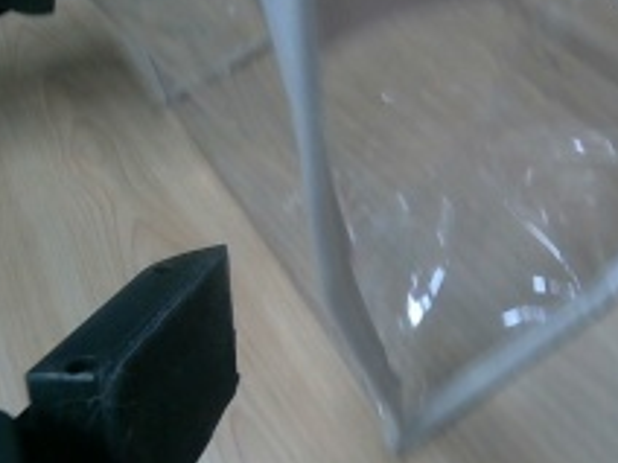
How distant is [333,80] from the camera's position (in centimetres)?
35.7

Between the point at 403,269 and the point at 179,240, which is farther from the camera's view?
the point at 179,240

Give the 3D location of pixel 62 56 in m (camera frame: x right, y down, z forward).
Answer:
(-0.154, -0.111, 0.436)

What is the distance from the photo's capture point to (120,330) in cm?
7.7

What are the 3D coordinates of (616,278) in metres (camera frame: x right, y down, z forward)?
(0.122, 0.018, 0.237)

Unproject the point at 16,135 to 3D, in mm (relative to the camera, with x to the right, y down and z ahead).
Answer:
(-164, -54, 393)

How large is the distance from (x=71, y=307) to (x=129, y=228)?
0.152 ft

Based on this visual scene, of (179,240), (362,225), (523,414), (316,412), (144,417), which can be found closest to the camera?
(144,417)

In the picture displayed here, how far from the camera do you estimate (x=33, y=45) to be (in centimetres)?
45.2

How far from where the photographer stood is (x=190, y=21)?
427 mm

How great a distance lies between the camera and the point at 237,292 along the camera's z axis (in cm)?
28.3

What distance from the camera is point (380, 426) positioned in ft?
0.74

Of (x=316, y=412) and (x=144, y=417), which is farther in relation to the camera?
(x=316, y=412)

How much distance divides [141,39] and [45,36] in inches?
2.89

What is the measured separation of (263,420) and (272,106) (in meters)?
0.18

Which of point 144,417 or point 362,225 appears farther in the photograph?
point 362,225

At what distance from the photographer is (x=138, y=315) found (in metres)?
0.08

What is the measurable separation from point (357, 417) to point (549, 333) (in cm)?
8.0

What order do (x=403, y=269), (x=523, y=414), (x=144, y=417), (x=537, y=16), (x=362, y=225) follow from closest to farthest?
(x=144, y=417)
(x=523, y=414)
(x=403, y=269)
(x=362, y=225)
(x=537, y=16)

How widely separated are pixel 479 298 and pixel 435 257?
28mm

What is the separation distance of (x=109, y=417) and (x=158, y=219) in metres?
0.26

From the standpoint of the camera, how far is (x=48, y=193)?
35.5 centimetres

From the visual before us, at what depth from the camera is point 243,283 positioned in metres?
0.28
